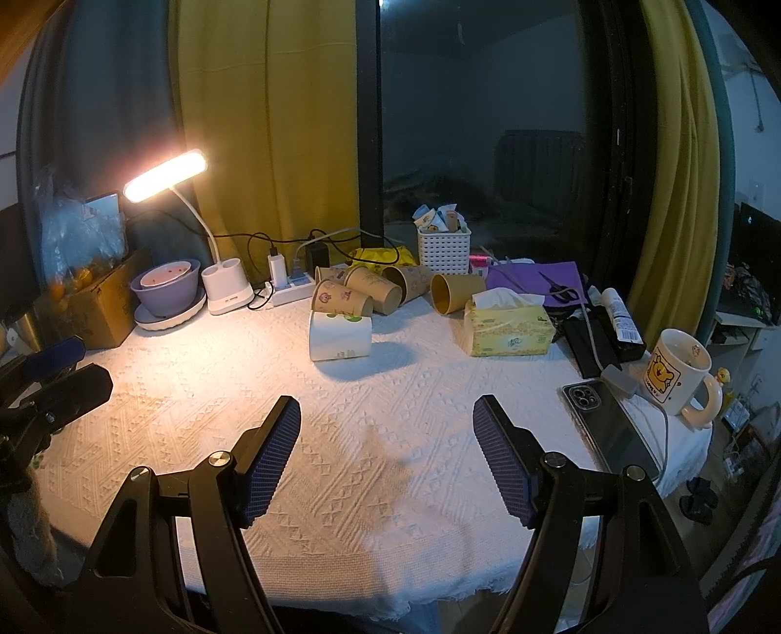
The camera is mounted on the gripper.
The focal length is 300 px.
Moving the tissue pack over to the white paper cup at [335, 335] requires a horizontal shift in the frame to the left.
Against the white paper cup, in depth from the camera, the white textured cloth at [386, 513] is closer.
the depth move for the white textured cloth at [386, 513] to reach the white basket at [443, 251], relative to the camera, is farther
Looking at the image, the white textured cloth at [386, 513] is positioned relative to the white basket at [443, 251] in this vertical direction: down.
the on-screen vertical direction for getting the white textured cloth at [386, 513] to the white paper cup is up
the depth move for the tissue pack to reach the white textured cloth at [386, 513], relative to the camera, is closer
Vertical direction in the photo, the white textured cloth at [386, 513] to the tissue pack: up.
